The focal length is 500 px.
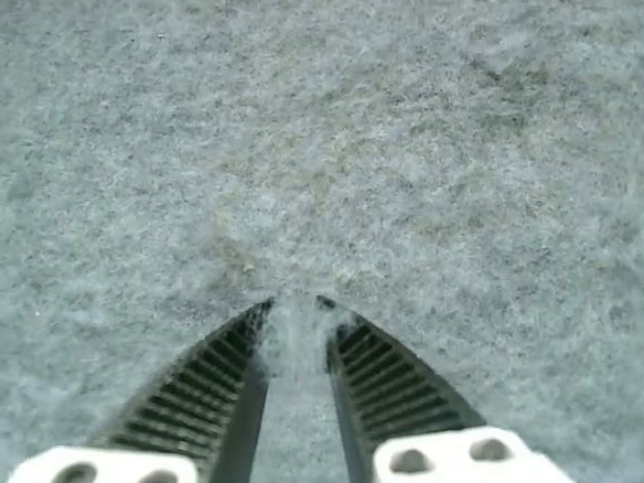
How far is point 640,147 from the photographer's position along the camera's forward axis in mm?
183

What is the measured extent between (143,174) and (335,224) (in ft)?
0.249

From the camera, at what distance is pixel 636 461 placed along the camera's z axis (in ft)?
0.492

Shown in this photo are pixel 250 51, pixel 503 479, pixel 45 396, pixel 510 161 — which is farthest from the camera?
pixel 250 51

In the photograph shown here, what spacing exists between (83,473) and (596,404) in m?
0.146

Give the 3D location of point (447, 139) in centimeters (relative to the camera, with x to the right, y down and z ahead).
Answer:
(4.7, -3.8, 18.7)

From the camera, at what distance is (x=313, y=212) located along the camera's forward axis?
0.590 ft

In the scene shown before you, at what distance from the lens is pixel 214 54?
20.5cm

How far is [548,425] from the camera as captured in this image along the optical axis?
154 millimetres

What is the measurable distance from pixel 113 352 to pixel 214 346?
0.236 feet

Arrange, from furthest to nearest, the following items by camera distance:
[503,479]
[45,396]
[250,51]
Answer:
1. [250,51]
2. [45,396]
3. [503,479]

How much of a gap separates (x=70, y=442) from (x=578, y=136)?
0.204 meters

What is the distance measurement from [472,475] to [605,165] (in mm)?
149

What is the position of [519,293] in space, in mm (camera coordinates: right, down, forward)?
(66, 17, 167)

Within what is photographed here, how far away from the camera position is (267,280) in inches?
6.78

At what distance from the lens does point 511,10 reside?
205 millimetres

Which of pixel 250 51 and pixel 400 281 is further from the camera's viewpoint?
pixel 250 51

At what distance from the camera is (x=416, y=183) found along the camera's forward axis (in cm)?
18.2

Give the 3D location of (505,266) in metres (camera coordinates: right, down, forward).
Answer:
(0.062, 0.008, 0.170)

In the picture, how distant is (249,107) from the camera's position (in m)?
0.196

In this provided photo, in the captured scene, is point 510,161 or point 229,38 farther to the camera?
point 229,38

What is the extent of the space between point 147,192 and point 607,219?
16.5 centimetres
